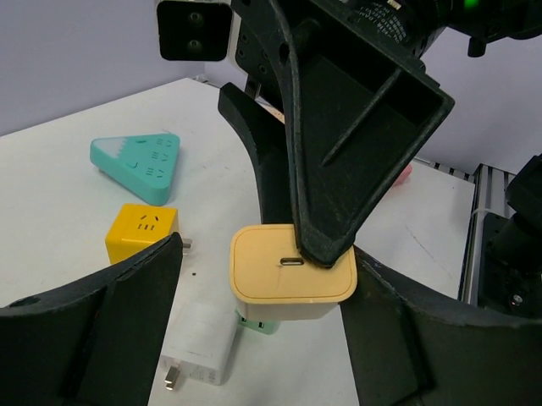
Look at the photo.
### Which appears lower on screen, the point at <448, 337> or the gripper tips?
the point at <448, 337>

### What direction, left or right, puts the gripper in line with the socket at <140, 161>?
left

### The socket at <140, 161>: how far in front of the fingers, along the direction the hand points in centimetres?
about 26 centimeters

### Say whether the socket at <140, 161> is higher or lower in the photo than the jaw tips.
higher

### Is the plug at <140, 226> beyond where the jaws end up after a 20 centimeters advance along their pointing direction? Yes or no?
no

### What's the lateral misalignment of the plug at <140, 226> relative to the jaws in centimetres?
left by 13 centimeters

